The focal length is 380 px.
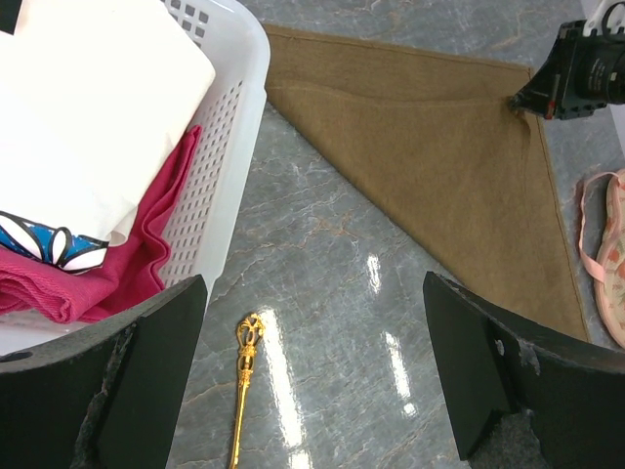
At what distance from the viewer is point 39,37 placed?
24.3 centimetres

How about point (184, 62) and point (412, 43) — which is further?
point (412, 43)

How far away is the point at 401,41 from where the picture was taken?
497 millimetres

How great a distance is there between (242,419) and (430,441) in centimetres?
21.7

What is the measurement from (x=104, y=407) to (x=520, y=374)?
8.7 cm

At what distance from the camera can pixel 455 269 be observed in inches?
18.64

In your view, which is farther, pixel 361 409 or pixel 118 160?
pixel 361 409

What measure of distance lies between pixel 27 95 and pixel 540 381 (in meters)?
0.300

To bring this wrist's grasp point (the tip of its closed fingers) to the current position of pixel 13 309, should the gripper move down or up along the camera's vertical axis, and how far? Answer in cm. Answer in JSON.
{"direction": "down", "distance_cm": 2.4}

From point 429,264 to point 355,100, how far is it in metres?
0.213

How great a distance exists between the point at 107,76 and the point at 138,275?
13.9cm

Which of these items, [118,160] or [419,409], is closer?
[118,160]

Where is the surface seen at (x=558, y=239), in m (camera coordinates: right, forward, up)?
(0.362, 0.571, -0.006)

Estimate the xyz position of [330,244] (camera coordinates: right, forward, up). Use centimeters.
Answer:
(1.3, 40.4, -0.9)

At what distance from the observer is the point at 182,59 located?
0.287 metres

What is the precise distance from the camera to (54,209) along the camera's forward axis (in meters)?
0.227

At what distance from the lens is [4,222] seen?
21.5cm

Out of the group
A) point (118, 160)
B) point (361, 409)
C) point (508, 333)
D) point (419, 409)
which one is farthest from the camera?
point (419, 409)

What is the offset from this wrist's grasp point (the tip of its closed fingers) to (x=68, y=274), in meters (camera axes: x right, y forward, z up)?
(-0.150, 0.081, -0.005)

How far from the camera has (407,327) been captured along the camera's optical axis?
0.429 metres

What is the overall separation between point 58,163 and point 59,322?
0.097 metres

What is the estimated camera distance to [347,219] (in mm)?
418

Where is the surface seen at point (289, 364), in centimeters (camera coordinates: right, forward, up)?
(-2.7, 36.5, -12.3)

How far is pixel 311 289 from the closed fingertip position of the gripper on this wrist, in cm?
24.0

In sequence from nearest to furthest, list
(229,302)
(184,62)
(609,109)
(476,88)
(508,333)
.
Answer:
(508,333), (184,62), (229,302), (476,88), (609,109)

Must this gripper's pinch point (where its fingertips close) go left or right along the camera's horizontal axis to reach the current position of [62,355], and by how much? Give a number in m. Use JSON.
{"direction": "left", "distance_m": 0.048}

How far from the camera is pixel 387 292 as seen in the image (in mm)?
425
